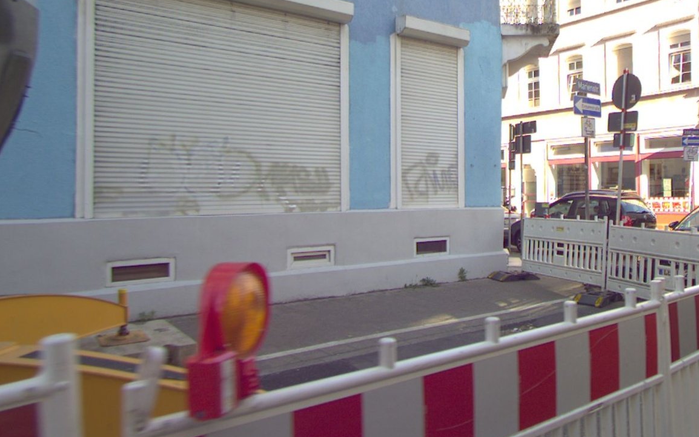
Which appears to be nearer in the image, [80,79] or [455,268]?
[80,79]

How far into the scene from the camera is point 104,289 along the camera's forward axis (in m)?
6.99

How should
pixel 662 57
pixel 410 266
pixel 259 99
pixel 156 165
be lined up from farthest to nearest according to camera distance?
pixel 662 57
pixel 410 266
pixel 259 99
pixel 156 165

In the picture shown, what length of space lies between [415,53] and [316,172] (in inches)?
99.9

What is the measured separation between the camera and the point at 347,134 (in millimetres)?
8731

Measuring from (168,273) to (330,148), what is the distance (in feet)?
8.70

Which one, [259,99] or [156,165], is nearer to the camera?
[156,165]

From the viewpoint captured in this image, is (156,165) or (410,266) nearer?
(156,165)

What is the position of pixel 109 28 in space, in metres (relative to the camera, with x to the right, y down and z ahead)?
(-2.63, -2.04, 6.96)

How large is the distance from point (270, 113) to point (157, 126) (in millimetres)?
1446

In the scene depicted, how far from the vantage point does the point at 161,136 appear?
7.34m

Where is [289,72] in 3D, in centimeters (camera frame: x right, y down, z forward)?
(-80, -190, 819)

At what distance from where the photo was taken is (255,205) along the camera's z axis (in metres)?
7.97

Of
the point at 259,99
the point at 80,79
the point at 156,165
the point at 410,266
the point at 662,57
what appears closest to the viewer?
the point at 80,79

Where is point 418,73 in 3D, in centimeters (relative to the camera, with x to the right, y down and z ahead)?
(109, -221, 936)

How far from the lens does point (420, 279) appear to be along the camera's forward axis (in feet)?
30.8

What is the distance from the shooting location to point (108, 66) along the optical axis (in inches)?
275

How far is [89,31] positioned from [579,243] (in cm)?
705

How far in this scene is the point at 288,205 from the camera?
8225 mm

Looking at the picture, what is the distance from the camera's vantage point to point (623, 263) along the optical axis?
807 cm

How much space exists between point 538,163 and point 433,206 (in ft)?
59.5

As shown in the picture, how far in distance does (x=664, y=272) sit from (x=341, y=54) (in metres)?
5.27

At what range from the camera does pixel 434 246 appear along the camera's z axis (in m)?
9.95
